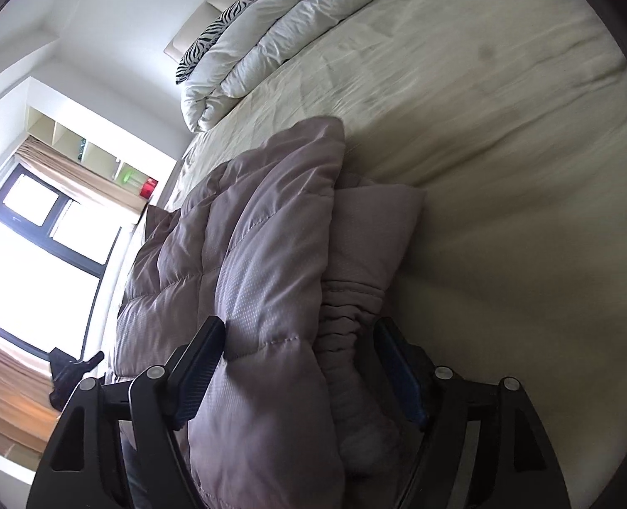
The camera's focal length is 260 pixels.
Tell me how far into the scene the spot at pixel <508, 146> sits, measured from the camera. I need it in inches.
around 4.8 inches

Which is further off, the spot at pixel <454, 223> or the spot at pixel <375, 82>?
the spot at pixel <375, 82>

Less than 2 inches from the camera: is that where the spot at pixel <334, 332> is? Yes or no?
no

